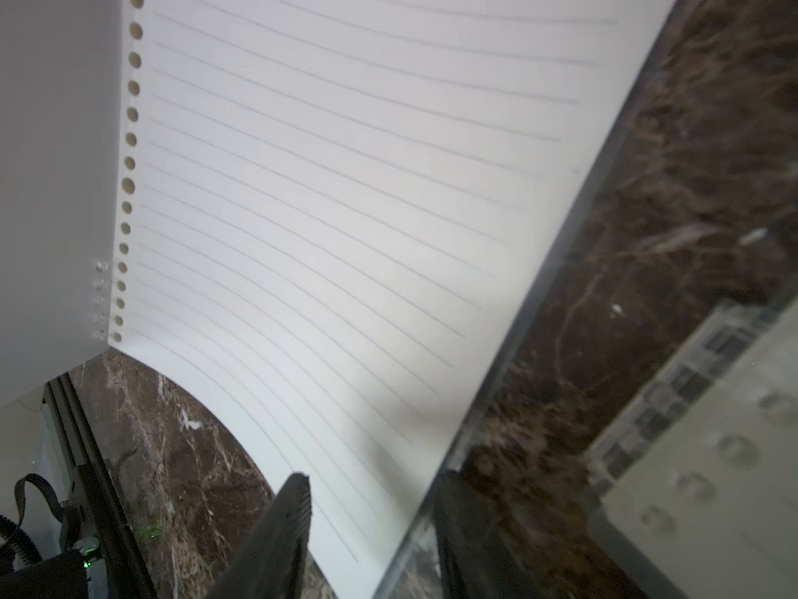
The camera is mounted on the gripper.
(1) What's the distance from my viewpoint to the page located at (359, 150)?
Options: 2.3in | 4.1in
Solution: 4.1in
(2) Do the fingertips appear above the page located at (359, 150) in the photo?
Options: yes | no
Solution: no
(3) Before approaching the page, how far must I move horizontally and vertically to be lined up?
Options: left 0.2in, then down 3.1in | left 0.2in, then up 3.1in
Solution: left 0.2in, then up 3.1in
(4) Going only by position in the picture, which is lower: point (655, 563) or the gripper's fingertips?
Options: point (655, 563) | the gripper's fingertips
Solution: point (655, 563)
